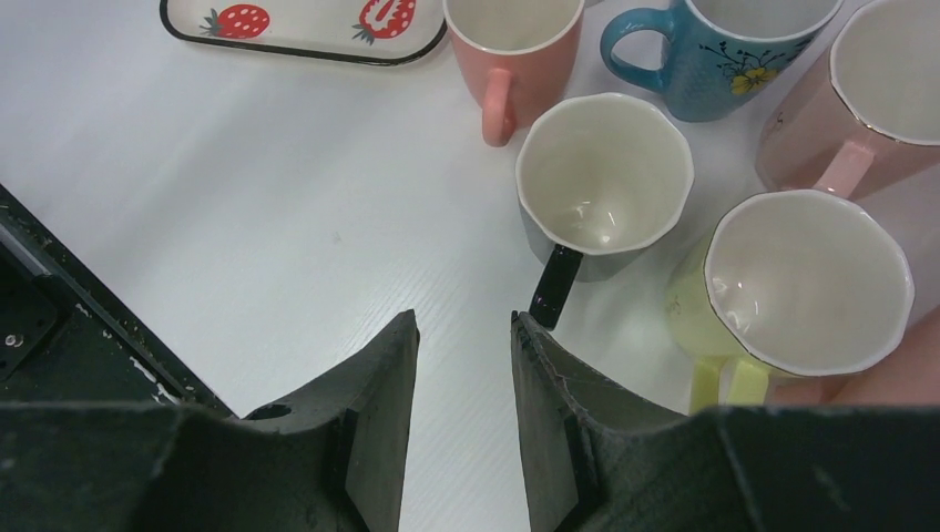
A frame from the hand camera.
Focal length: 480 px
Measured from the gripper's fingertips, which is closer: the strawberry tray at (x=374, y=32) or the blue mug at (x=735, y=39)?
A: the blue mug
B: the strawberry tray

A

State whether the blue mug at (x=735, y=39) lies to the right or left of the glossy ceramic pink mug at (x=513, y=36) as seen in the image.
A: right
B: left

A

Would a 16 cm advance along the gripper axis leave the fingertips short of the level of the glossy ceramic pink mug at (x=513, y=36)?
A: No
B: Yes

B

